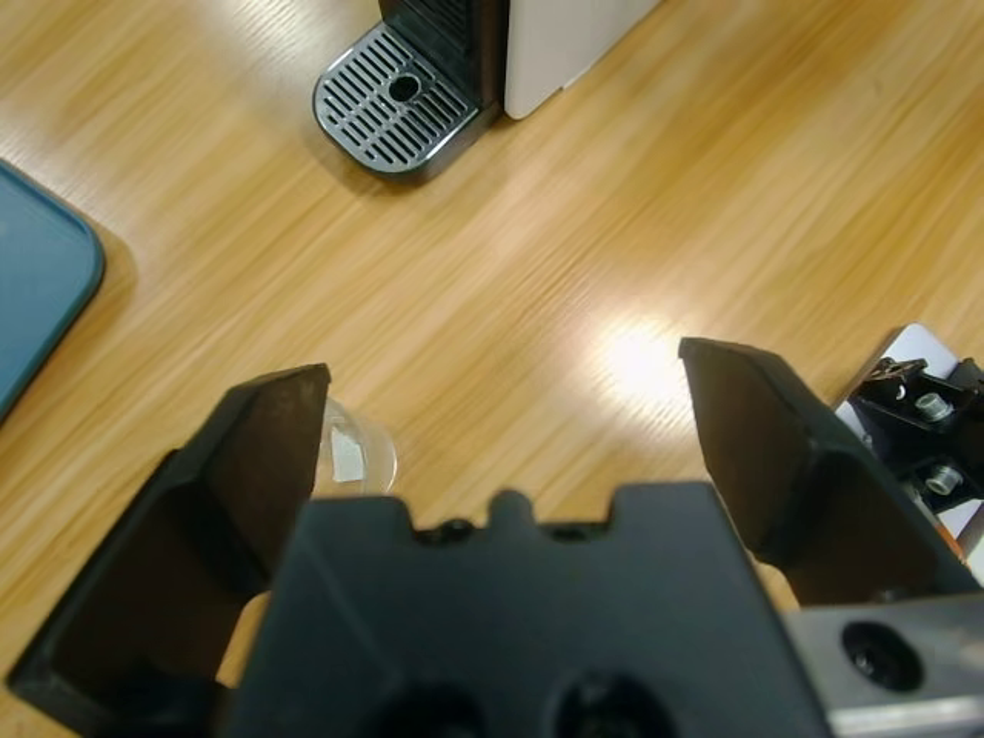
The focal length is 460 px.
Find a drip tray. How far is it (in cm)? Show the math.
Pixel: (388, 106)
Opposite edges: (337, 62), (445, 157)
Apparent size = √((445 − 337)² + (157 − 62)²) = 144 px
Physical size ≈ 8.6 cm
Depth = focal length × physical size / apparent size = 460 × 8.6 / 144 = 27.5 cm
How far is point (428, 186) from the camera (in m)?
0.29
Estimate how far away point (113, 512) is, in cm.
26.8
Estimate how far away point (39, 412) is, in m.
0.27
